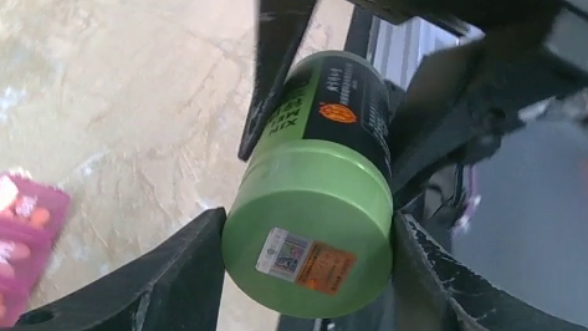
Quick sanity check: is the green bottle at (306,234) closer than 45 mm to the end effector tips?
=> Yes
